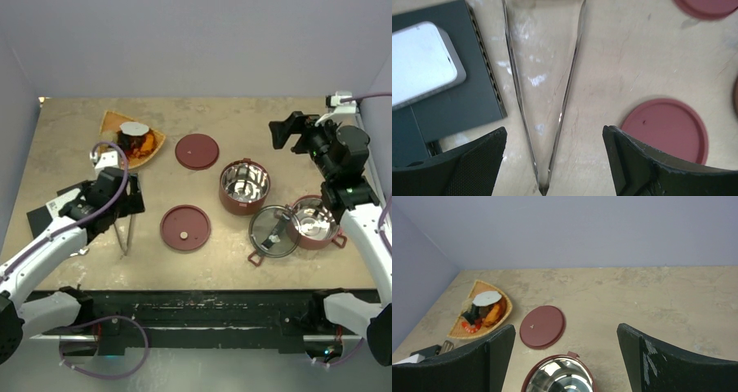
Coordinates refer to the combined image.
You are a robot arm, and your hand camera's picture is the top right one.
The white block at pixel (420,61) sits 17.5 centimetres from the gripper's fingertips.
